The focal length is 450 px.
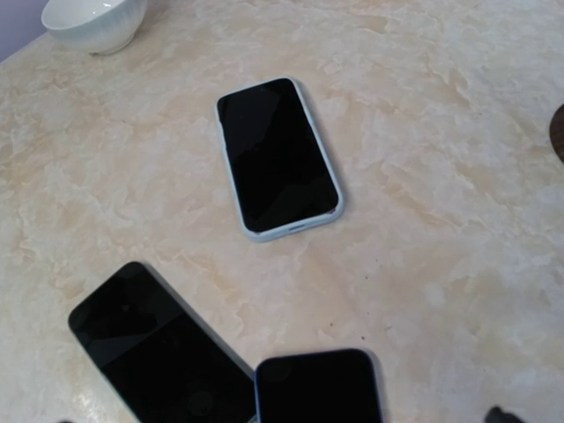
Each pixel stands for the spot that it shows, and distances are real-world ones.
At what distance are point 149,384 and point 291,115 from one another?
230 mm

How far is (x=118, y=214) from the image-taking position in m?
0.354

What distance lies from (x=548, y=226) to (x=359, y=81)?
0.658 ft

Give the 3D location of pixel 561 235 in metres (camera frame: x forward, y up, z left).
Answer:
(0.282, -0.017, -0.198)

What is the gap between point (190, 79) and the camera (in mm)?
427

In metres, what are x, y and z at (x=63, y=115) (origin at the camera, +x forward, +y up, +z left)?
(0.435, 0.100, 0.223)

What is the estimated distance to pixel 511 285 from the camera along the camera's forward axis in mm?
272

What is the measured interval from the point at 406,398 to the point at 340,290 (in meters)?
0.081

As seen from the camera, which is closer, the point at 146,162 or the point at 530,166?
the point at 530,166

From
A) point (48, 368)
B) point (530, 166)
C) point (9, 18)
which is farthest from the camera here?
point (9, 18)

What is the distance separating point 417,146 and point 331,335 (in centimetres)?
16.2

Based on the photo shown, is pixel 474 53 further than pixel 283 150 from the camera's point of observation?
Yes

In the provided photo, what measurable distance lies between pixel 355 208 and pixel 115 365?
19.8 centimetres

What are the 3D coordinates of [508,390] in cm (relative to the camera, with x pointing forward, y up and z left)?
(23.9, -10.6, -13.7)

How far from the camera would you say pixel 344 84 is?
15.33 inches

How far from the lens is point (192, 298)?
12.01 inches

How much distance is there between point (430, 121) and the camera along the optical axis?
1.155ft

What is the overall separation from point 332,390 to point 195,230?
15.5cm

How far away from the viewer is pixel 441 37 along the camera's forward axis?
15.92 inches

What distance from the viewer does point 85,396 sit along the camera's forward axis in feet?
0.913

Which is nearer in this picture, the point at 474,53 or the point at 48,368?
the point at 48,368

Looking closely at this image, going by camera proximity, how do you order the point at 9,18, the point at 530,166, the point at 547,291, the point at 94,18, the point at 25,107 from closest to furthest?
1. the point at 547,291
2. the point at 530,166
3. the point at 94,18
4. the point at 25,107
5. the point at 9,18

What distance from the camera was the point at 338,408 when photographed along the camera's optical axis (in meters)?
0.244
